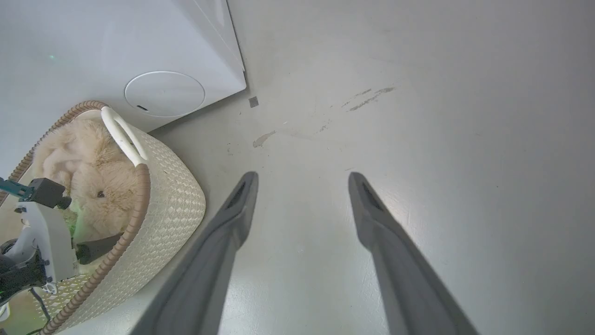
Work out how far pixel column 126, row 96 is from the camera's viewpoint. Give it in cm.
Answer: approx. 36.5 cm
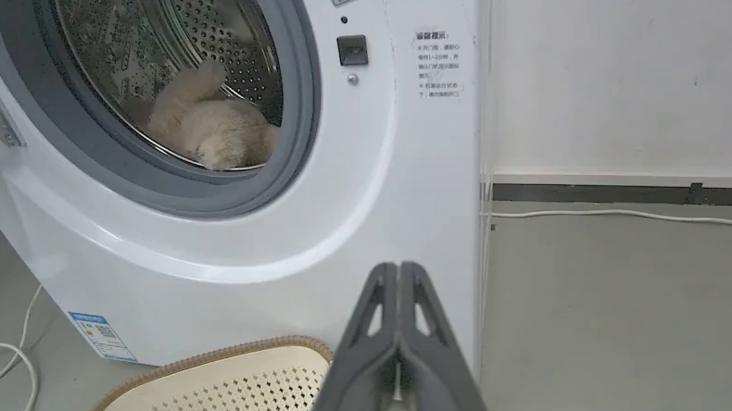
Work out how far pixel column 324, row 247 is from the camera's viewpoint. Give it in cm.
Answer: approx. 50.0 cm
